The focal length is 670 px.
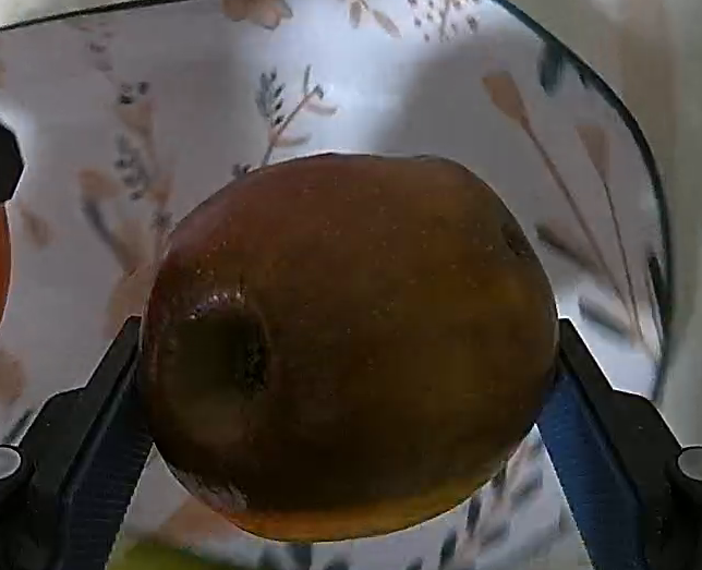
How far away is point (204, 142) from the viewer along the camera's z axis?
7.32 inches

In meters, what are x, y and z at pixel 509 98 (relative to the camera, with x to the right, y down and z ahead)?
(0.037, -0.042, 0.148)

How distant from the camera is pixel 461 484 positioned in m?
0.091

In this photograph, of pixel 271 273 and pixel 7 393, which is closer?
pixel 271 273

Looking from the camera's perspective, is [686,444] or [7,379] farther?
[7,379]

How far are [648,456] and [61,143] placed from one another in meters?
0.193

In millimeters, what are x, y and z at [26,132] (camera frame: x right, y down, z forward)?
(-110, -48, 206)

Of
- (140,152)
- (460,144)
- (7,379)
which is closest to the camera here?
(460,144)

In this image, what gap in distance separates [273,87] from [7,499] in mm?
130

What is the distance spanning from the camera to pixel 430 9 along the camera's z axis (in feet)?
0.492

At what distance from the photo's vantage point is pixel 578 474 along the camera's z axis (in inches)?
3.59

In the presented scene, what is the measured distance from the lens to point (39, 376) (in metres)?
0.224

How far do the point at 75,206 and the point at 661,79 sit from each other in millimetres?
181

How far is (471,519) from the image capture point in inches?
6.83

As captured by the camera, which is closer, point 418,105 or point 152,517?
point 418,105

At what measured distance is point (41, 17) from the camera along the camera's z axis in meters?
0.222

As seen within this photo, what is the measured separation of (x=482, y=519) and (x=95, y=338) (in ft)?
0.437

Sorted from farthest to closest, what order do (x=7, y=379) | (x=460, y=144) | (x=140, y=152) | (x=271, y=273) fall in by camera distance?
(x=7, y=379), (x=140, y=152), (x=460, y=144), (x=271, y=273)

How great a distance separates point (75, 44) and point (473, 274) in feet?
0.537

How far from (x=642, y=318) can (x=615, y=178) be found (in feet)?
0.113

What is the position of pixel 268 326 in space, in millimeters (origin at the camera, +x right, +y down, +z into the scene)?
(-10, 5, 83)

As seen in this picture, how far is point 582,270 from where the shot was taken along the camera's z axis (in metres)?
0.158

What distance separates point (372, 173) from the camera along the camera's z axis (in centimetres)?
9.4
